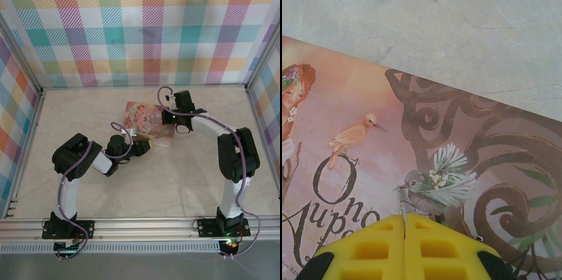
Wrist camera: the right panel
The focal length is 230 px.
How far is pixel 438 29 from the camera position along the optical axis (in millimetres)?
233

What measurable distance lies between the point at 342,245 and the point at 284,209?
0.083 metres

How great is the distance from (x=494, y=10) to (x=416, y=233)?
0.736 feet

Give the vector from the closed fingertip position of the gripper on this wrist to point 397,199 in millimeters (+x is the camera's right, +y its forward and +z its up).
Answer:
(-5, 22, 5)

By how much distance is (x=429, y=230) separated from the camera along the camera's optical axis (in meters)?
0.077

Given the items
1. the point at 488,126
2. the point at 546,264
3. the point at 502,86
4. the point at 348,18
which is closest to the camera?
the point at 546,264

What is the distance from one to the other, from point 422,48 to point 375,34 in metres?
0.062

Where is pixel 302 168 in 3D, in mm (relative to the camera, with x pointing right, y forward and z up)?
(-72, 132, -17)

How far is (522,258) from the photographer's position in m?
0.098

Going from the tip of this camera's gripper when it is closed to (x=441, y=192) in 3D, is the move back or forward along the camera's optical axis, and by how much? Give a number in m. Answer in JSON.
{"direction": "forward", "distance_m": 0.019}

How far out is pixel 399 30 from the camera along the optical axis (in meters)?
0.246

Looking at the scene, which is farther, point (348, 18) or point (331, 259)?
point (348, 18)

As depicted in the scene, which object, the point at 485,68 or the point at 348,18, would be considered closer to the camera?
the point at 485,68

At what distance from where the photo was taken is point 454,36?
22.6 centimetres

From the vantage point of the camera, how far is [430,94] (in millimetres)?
131

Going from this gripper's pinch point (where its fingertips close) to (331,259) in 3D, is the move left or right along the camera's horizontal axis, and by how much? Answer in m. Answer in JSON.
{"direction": "left", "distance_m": 0.017}

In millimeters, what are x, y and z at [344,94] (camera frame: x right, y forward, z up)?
(-49, 140, 29)

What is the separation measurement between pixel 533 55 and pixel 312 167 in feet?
0.642

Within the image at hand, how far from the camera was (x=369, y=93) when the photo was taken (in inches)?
5.40

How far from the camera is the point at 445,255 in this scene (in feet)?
0.244

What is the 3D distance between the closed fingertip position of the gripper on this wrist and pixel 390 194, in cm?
2.6

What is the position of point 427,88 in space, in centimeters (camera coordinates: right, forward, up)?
(0.3, 13.2, 2.9)

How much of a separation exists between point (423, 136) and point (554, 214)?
2.71 inches

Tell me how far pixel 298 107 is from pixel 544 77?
0.190 meters

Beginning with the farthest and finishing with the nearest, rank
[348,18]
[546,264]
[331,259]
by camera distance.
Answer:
[348,18]
[546,264]
[331,259]

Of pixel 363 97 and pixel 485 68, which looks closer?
pixel 363 97

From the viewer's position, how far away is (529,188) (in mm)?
107
